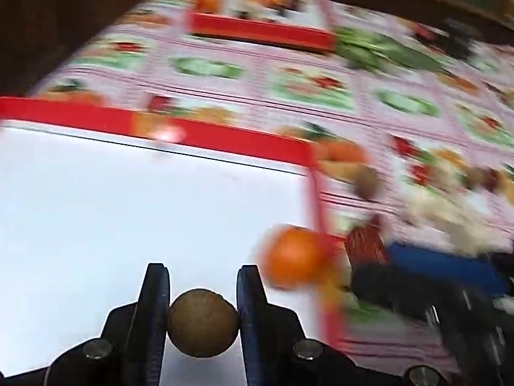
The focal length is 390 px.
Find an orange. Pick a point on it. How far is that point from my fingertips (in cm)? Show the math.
Where the fingertips would meet: pixel (201, 275), depth: about 13.1 cm
Orange: pixel (295, 253), depth: about 19.2 cm
Forward = object depth - fingertip depth = 19.2 - 13.1 = 6.1 cm
Right of the fingertips: about 4.8 cm
Down from the fingertips: about 0.5 cm
Straight-line distance = sqrt(forward^2 + right^2 + down^2) = sqrt(6.1^2 + 4.8^2 + 0.5^2) = 7.8 cm
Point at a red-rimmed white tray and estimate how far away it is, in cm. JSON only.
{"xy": [42, 225], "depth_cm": 22.9}
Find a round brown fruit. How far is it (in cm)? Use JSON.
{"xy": [201, 318], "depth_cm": 10.0}
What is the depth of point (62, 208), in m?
0.242
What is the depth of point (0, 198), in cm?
24.2
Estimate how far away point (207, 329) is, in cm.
9.9
